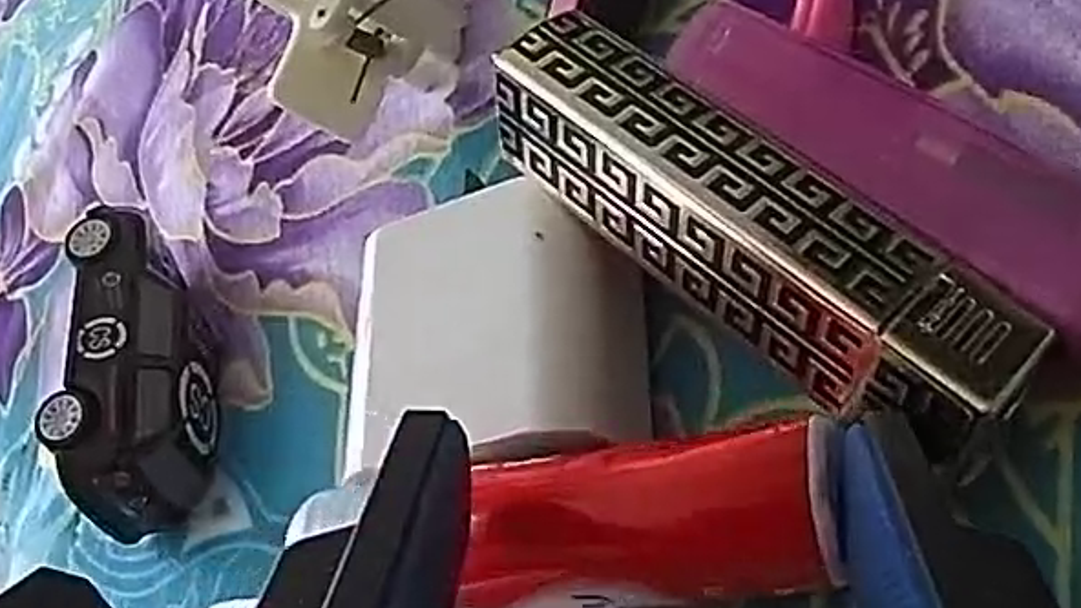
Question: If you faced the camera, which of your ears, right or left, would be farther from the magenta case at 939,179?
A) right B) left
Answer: A

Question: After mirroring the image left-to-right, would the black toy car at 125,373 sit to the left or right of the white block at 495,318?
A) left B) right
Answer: B

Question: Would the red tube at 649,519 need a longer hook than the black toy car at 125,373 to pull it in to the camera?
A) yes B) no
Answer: B

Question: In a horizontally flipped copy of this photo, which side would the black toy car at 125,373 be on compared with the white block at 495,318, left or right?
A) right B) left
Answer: A

